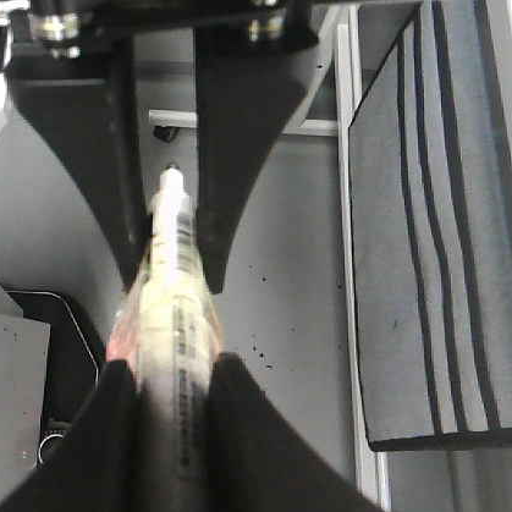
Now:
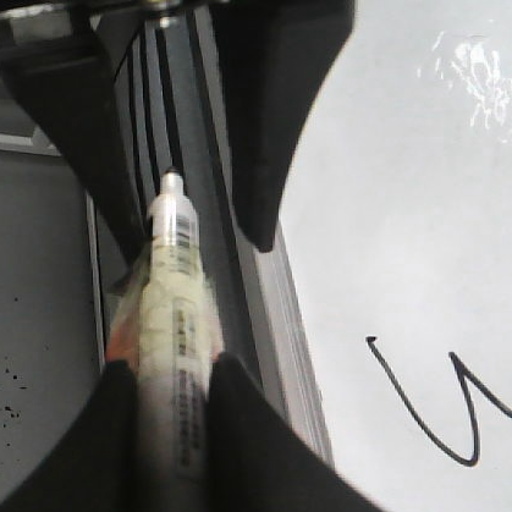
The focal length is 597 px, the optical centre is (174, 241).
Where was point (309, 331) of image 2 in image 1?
out of view
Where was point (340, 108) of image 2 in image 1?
out of view
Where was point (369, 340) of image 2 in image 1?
out of view
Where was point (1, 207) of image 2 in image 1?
hidden
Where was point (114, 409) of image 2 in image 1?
on the gripper
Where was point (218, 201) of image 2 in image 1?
[506, 230]
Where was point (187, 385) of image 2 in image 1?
moved
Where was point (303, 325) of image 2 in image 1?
out of view
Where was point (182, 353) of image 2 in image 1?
moved
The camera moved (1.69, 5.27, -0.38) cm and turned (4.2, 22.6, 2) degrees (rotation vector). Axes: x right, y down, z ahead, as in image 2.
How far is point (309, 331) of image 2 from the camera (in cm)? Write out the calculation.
In image 1: out of view, so can't triangulate
Depth ≈ 32.2 cm
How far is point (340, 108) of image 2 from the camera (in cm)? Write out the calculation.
In image 1: out of view, so can't triangulate
Depth ≈ 34.6 cm
